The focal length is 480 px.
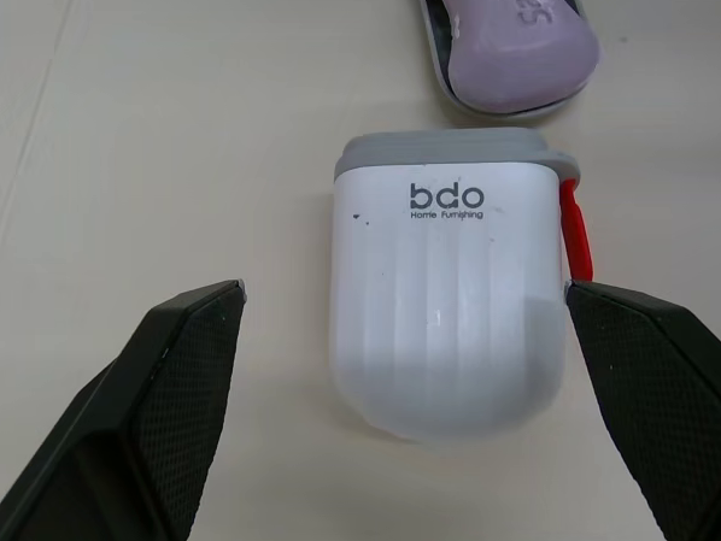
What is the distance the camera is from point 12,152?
207 mm

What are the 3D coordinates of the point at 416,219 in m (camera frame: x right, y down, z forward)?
(0.014, -0.013, 0.122)

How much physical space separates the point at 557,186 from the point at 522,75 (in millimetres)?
48

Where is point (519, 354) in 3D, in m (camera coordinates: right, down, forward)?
(0.037, 0.020, 0.109)

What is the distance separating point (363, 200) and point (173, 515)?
86 mm

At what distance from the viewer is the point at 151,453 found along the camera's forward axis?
6.1 centimetres

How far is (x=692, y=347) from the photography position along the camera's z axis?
0.218ft

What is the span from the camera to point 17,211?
7.76 inches

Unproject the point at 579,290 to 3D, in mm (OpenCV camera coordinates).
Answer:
(45, 4, 96)

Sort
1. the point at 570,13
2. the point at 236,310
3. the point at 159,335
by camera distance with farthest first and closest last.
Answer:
the point at 570,13, the point at 236,310, the point at 159,335

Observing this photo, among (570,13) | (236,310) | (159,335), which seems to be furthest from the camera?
(570,13)

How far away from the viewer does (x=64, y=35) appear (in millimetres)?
224

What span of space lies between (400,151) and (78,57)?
18.0 cm

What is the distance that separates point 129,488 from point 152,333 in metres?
0.021

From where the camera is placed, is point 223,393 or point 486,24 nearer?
point 223,393

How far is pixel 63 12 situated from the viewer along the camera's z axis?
0.751 ft

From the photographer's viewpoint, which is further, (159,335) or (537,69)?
(537,69)

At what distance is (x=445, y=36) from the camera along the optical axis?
165 millimetres

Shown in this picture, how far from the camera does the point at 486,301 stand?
0.371 ft

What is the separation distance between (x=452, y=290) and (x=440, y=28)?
104mm

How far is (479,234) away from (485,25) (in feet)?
0.260

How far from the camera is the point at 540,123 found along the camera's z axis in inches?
6.58

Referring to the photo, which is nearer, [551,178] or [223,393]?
[223,393]
